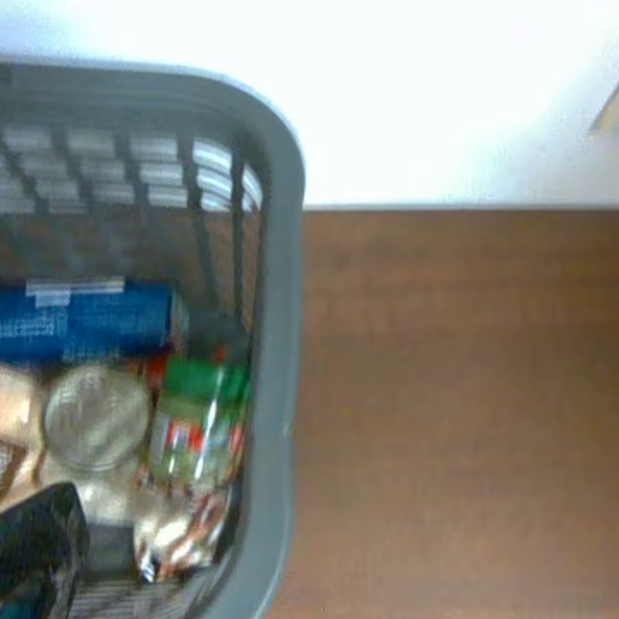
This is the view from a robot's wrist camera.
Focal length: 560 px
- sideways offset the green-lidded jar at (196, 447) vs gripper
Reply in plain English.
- Measured sideways from the fingers, the position of the green-lidded jar at (196, 447) is 13.0 cm left.
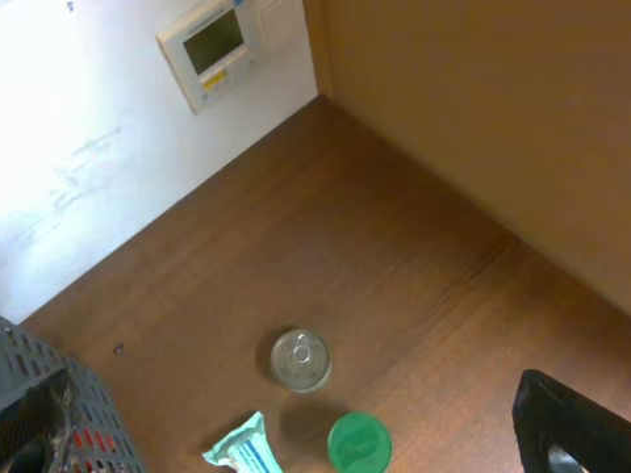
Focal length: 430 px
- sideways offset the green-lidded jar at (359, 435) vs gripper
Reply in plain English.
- Measured sideways from the fingers, the position of the green-lidded jar at (359, 435) is 6.1 cm right.
